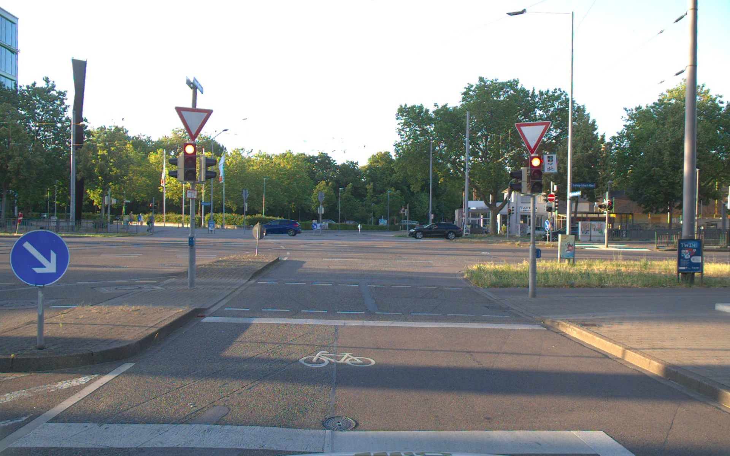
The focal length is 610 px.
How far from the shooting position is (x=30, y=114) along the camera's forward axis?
2658 inches

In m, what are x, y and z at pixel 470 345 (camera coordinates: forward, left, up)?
(8.28, -1.35, -1.56)

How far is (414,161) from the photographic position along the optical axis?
68554mm

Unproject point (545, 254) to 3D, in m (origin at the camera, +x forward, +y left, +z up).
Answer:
(29.77, -8.47, -1.40)

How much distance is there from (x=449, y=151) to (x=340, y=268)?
44929 mm

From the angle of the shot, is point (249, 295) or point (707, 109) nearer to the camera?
point (249, 295)

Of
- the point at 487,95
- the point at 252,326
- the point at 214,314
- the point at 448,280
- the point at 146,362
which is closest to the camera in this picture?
the point at 146,362

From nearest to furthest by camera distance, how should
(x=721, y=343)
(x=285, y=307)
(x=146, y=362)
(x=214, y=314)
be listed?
(x=146, y=362), (x=721, y=343), (x=214, y=314), (x=285, y=307)

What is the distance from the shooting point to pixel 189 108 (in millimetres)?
13847

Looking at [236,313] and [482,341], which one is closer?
[482,341]

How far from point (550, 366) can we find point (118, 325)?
18.9 ft

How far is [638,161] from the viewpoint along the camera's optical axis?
63.5 m

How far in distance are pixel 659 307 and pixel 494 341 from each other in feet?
16.0

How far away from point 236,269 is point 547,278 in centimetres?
893

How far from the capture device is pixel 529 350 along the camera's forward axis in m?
7.97

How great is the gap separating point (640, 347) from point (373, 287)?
8.51m

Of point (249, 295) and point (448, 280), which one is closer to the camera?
point (249, 295)

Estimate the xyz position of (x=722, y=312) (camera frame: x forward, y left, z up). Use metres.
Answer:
(10.98, -6.28, -1.51)

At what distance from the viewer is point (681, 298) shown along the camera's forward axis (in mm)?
13476

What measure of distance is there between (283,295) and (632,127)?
6877 cm

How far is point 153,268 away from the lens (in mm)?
19699

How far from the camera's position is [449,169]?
74771 millimetres

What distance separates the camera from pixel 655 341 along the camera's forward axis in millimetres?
8057
